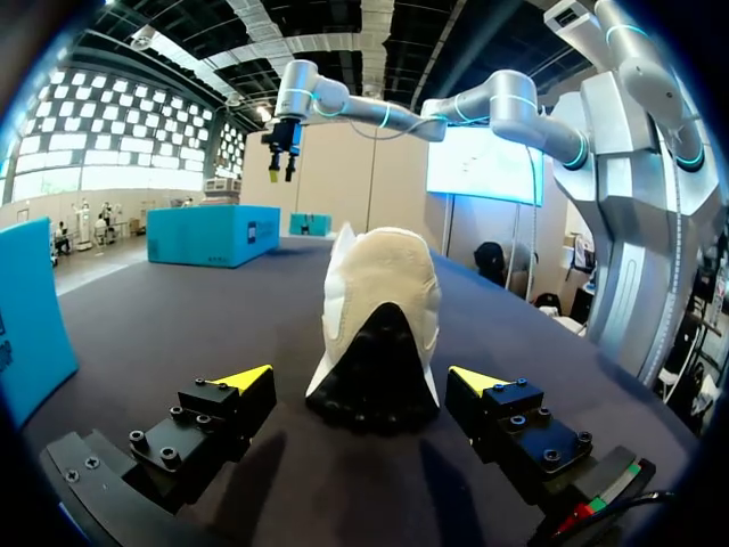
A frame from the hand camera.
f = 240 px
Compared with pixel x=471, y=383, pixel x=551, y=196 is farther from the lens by 1.94 m.
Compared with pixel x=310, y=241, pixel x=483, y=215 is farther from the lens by 1.13 m.
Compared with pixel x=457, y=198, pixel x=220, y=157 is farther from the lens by 3.34 m.
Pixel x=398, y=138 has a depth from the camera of 2.10 m.
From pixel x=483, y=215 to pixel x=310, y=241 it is 1.88 m.
